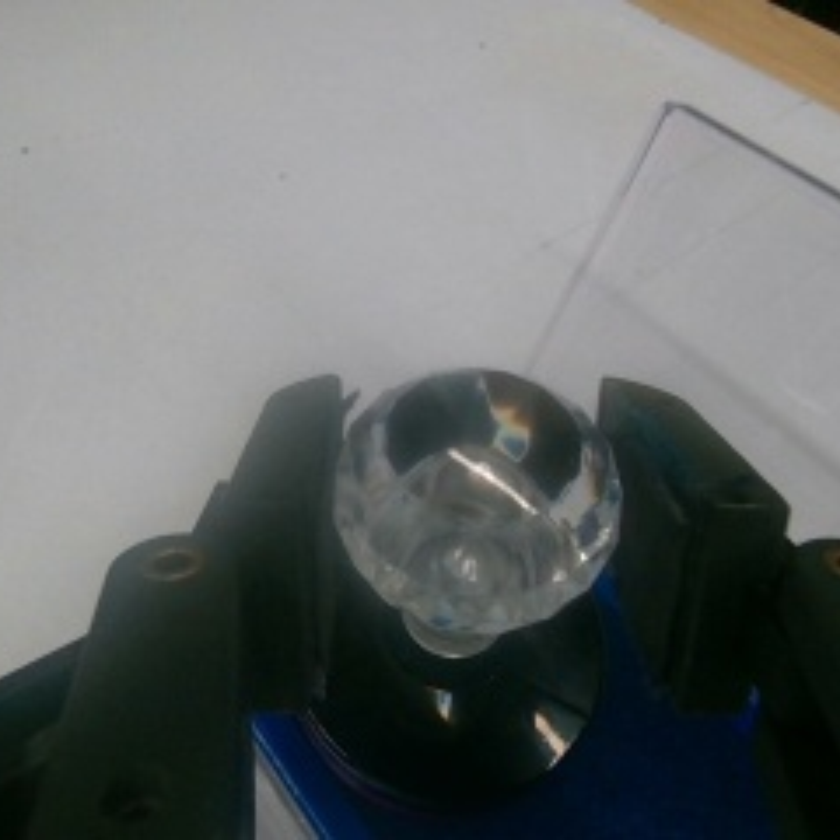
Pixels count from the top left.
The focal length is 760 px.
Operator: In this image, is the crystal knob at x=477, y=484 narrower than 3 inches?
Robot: yes
